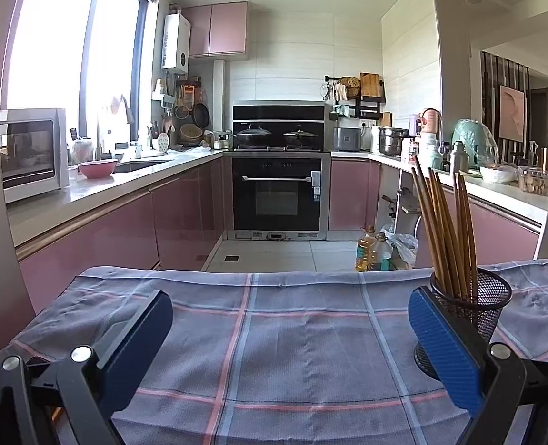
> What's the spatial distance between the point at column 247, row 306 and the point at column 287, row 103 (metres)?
Roughly 2.550 metres.
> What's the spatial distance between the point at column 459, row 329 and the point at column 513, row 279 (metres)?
Roughly 0.463 metres.
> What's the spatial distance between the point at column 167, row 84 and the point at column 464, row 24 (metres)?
Roughly 2.416 metres.
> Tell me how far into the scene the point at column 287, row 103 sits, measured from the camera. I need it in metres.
Roughly 2.599 metres.
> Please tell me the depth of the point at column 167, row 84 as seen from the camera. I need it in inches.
Roughly 87.7 inches.
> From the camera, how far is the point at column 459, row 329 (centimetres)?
Roughly 7.6 centimetres.
